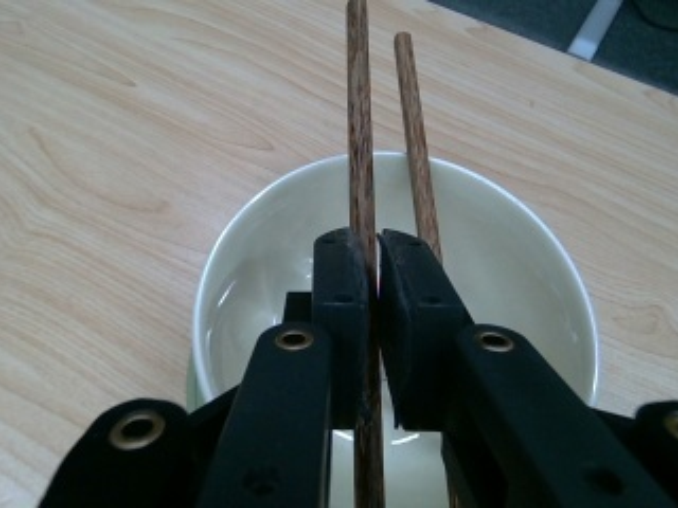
### What's the camera's distance to the white ceramic bowl located at 242,248? (Unit: cm) Just the number.
15.7

### What's the depth of the point at 320,45 in this frame? (Unit: cm) Just the number.
30.2

### Check the photo: how much farther is the point at 121,269 than the point at 73,394? (Unit: cm) Just the number.
2.9

### The point at 528,227 and the point at 426,324: which is further from the camera?
point at 528,227

### Is the separation between the point at 437,151 and the camera under 10 cm?
no

### Let me know the depth of the point at 83,32. (Unit: cm) Just the number.
29.6

